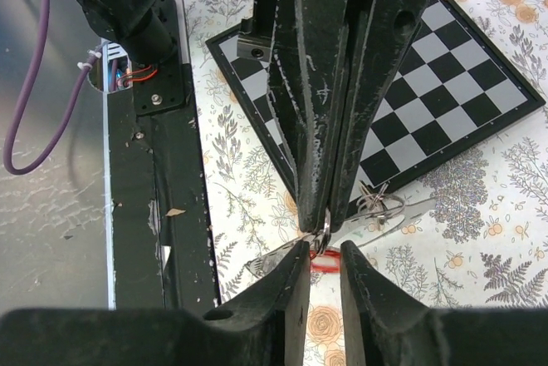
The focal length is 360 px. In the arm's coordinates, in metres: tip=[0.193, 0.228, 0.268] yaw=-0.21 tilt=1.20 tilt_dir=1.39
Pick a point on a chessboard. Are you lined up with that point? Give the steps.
Chessboard: pixel (461, 93)
Going straight down, the gripper lands at: (348, 294)
Error right in the image ≈ 0.143 m
Error up in the image ≈ 0.234 m
Image right, in the arm's axes = (cos(yaw), sin(yaw)) = (cos(-0.21), sin(-0.21)) = (0.978, -0.208)
Image up, in the arm's axes = (-sin(yaw), cos(yaw)) = (0.208, 0.978)
Move = error right · image right + error up · image up = 0.143 · (0.978, -0.208) + 0.234 · (0.208, 0.978) = (0.189, 0.199) m
Goal = tip + move = (0.193, 0.228) + (0.189, 0.199) = (0.382, 0.427) m
Length of the move = √(0.189² + 0.199²) = 0.274 m
Lined up (within 0.02 m)? 0.274 ≥ 0.02, so no
